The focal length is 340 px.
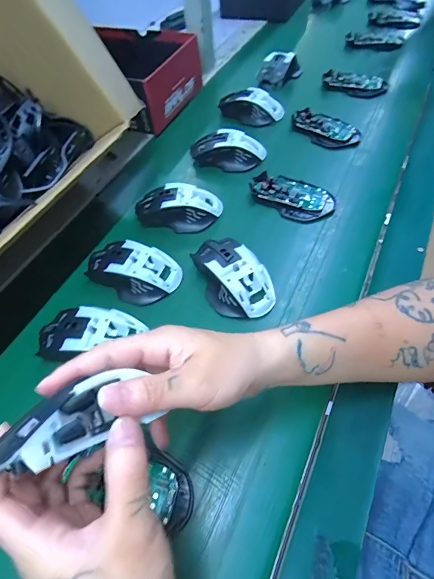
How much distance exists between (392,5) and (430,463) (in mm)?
998

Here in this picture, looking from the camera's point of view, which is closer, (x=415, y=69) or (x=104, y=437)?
(x=104, y=437)

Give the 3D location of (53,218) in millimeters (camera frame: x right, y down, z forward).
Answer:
(-261, -114, 548)

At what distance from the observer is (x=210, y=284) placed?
1.293 feet

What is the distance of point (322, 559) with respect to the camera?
0.257 metres

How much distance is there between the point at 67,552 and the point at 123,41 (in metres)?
0.770

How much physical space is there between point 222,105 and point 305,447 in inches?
21.95

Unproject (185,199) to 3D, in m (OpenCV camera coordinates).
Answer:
(-0.041, -0.118, 0.450)

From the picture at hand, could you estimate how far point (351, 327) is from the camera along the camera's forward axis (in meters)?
0.271

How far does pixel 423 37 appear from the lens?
0.764 metres

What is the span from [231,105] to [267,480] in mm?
572

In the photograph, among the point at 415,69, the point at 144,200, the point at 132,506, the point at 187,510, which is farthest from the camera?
the point at 415,69

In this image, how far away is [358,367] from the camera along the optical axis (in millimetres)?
277

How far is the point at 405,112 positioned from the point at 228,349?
0.601m

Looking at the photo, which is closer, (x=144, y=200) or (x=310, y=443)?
(x=310, y=443)

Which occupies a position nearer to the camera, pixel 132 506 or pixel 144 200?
pixel 132 506

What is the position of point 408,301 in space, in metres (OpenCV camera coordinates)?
(0.160, 0.010, 0.285)

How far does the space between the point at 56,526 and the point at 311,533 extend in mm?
189

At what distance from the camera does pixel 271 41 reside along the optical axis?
0.879 metres

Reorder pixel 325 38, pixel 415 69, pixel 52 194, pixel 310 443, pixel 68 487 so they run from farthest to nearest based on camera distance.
pixel 325 38, pixel 415 69, pixel 52 194, pixel 310 443, pixel 68 487

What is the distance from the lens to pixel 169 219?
451 millimetres

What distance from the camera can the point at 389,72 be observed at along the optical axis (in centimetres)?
66.9

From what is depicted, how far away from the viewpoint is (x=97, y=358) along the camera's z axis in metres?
0.219
